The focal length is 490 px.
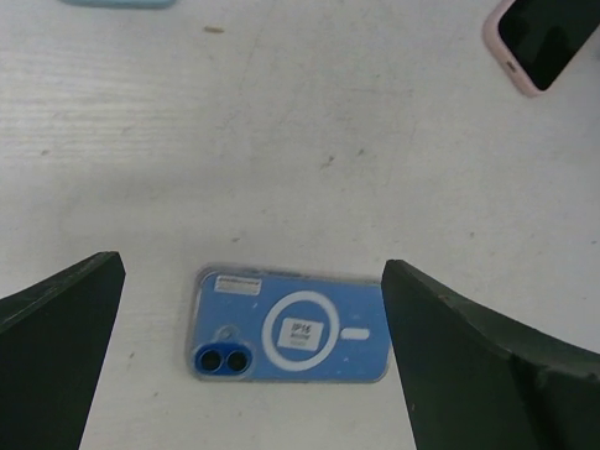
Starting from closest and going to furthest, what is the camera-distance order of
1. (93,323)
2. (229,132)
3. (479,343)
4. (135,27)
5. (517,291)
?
(479,343), (93,323), (135,27), (229,132), (517,291)

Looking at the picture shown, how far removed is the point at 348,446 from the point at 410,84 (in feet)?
0.89

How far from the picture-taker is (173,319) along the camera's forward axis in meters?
0.31

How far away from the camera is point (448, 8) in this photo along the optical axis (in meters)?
0.35

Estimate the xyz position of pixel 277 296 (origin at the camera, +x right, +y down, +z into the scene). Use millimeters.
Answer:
(-15, 46, 321)

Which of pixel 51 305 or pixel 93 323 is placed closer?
pixel 51 305

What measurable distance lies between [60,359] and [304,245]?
0.24m

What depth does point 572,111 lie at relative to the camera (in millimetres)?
410

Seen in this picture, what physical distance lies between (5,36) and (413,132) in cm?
26.6

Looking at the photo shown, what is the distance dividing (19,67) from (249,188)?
0.490 feet

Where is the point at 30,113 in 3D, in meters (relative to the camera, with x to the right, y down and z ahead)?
(-0.150, -0.062, 0.259)

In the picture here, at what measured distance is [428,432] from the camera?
0.367 ft

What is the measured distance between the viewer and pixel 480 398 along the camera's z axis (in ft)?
0.28

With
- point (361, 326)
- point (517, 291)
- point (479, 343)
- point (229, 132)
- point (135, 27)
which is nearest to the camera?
point (479, 343)

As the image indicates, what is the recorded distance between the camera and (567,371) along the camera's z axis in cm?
6.9

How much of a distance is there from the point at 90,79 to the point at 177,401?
8.19 inches

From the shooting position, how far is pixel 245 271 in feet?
1.05

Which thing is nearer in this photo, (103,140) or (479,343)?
(479,343)

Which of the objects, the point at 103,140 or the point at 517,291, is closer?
the point at 103,140

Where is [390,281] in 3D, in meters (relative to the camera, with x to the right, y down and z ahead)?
(0.027, 0.017, 0.147)

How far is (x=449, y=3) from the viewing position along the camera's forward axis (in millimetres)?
350

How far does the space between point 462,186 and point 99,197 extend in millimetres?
261

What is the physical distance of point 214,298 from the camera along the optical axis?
0.999 ft
